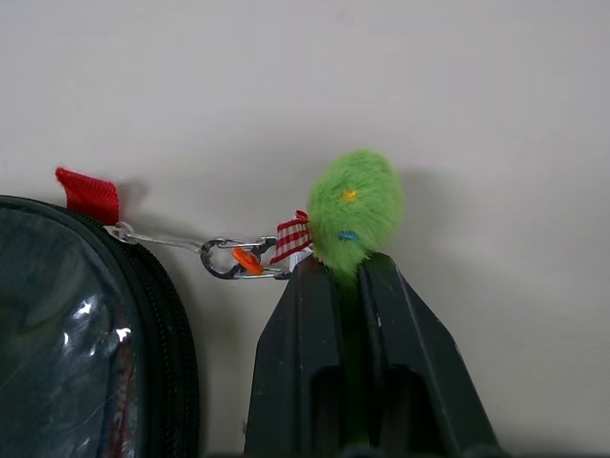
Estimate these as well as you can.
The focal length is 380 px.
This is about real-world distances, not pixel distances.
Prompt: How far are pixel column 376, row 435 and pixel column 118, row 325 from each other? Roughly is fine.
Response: 81 millimetres

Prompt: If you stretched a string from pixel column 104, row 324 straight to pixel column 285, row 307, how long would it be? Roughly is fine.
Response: 72 millimetres

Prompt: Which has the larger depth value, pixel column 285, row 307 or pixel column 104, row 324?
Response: pixel column 104, row 324

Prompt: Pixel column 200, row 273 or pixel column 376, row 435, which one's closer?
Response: pixel column 376, row 435

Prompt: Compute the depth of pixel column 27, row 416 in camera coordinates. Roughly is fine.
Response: 112 millimetres

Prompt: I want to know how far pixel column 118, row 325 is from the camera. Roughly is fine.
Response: 110 millimetres

